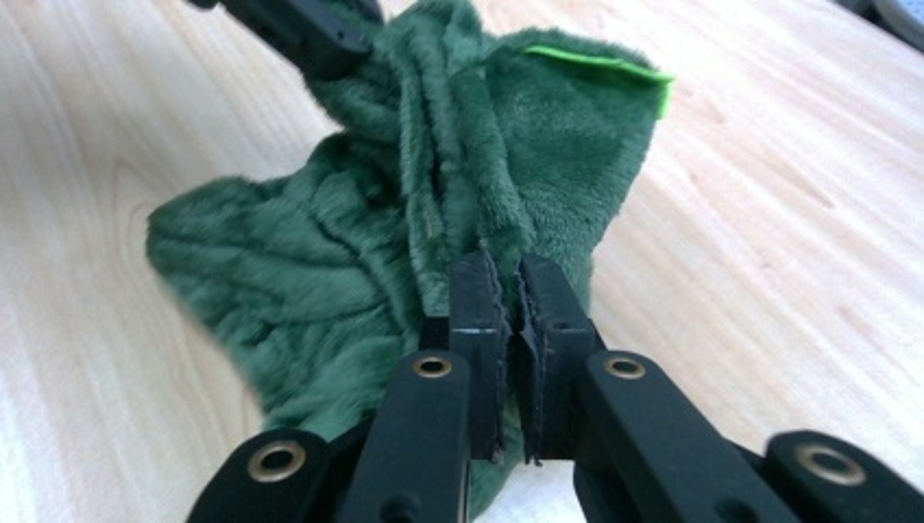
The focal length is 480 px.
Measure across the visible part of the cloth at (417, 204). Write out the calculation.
Real span: about 16.3 cm
Edges: (222, 344), (630, 53)
Span in pixels = sqrt((630 - 222)^2 + (344 - 53)^2) = 501 px
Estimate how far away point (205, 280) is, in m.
0.169
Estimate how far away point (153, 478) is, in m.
0.150
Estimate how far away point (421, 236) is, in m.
0.121
